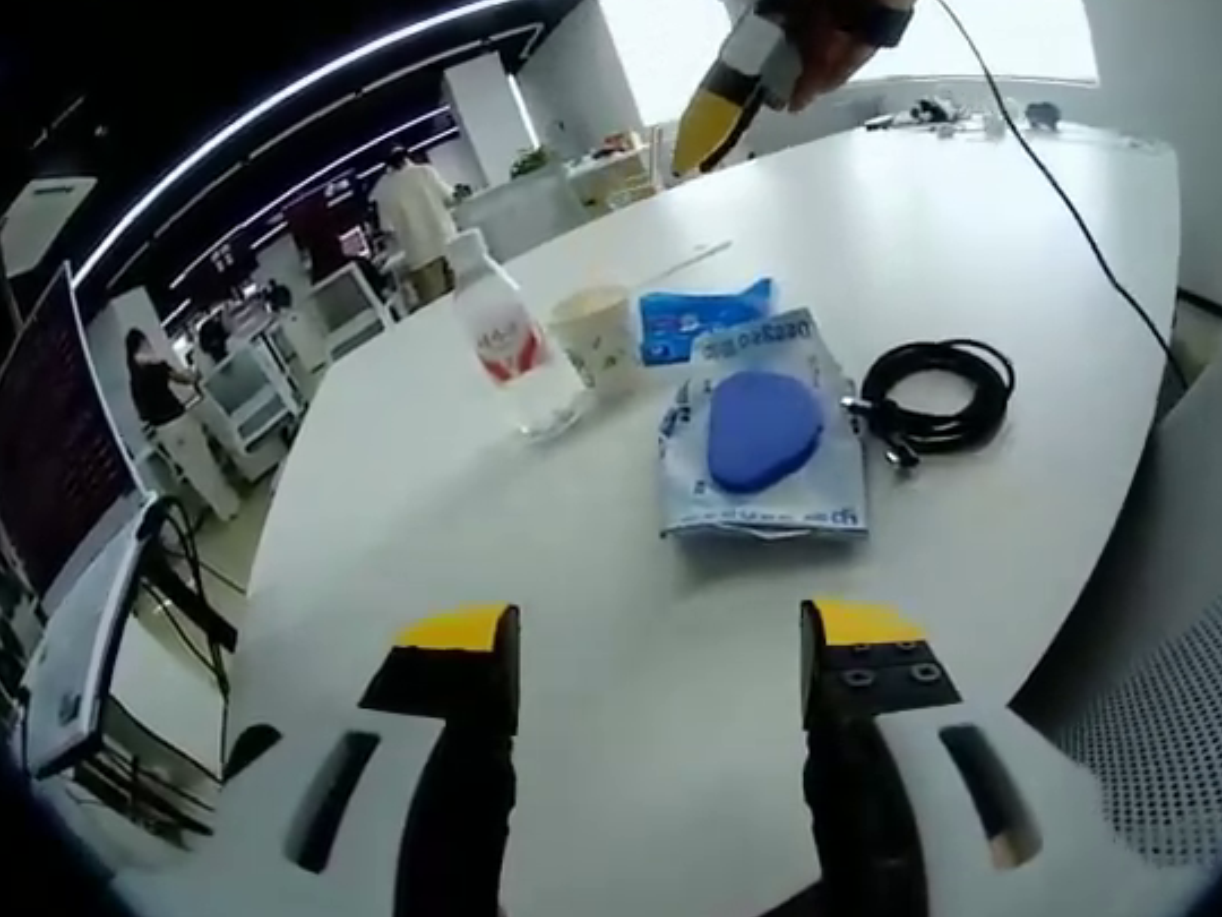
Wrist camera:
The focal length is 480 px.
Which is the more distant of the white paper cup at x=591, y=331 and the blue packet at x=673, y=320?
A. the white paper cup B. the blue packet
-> B.
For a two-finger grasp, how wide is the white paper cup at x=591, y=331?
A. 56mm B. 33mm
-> A.
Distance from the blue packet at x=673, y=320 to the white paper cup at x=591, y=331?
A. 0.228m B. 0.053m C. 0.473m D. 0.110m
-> D.
